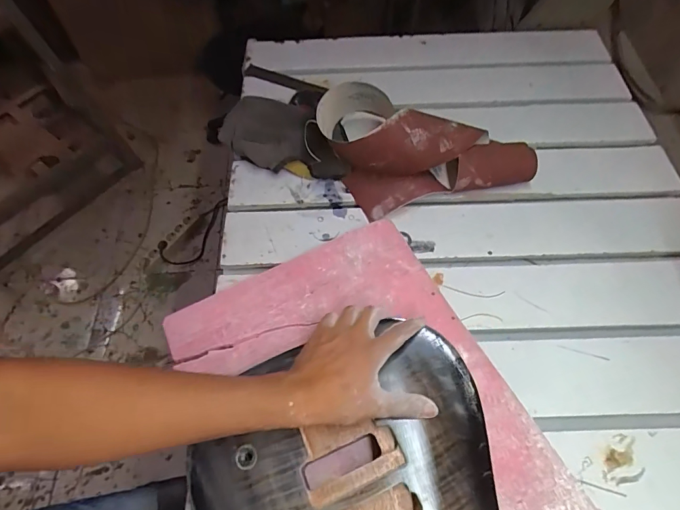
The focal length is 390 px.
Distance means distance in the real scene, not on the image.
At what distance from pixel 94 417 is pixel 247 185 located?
1.316 feet

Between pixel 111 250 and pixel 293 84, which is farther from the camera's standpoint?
pixel 111 250

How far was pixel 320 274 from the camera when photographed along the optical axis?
0.52 meters

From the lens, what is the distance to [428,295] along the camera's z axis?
20.02 inches

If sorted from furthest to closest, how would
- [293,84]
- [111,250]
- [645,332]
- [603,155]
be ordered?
[111,250], [293,84], [603,155], [645,332]

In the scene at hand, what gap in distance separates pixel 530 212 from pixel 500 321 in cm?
17.9

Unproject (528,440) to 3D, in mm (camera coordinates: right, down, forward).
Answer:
(205, 201, 429)

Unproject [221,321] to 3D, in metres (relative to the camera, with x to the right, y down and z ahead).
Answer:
(-0.149, 0.084, 0.499)

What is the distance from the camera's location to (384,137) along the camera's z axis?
20.19 inches

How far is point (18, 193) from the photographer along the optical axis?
1581 mm

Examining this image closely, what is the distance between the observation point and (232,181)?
627 mm

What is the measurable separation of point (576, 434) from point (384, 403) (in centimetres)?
23.3

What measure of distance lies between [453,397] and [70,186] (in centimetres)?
172.3

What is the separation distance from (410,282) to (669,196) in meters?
0.43

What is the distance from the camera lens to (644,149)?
63.0cm

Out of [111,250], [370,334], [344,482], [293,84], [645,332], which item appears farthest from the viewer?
[111,250]

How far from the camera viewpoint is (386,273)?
0.53 meters

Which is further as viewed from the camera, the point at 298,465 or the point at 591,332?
the point at 591,332

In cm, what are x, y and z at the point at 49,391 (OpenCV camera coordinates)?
(-20.7, 9.8, 28.2)

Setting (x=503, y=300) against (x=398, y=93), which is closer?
(x=503, y=300)

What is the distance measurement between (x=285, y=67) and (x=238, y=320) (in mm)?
498

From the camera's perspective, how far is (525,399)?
0.46m

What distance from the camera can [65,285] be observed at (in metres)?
1.44
